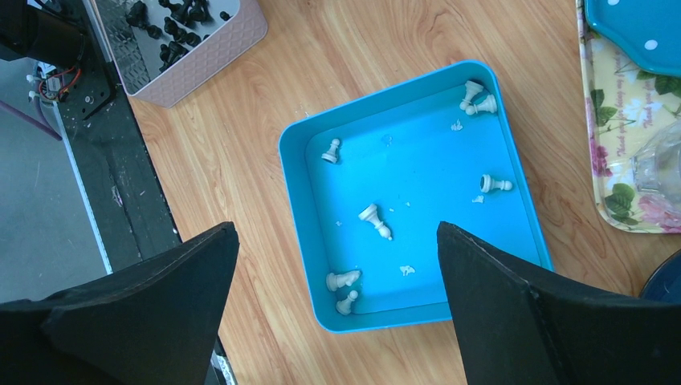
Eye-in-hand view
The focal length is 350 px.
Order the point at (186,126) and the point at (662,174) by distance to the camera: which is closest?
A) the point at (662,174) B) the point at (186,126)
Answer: A) the point at (662,174)
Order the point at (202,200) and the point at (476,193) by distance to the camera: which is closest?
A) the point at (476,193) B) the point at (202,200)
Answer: A) the point at (476,193)
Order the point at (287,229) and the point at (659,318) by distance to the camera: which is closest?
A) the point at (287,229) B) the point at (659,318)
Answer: B) the point at (659,318)
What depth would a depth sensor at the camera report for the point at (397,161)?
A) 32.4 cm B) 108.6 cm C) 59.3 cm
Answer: A) 32.4 cm
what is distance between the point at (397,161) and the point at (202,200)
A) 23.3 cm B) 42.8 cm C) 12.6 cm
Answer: A) 23.3 cm
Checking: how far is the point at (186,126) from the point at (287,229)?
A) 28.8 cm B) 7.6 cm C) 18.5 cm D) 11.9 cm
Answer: C) 18.5 cm
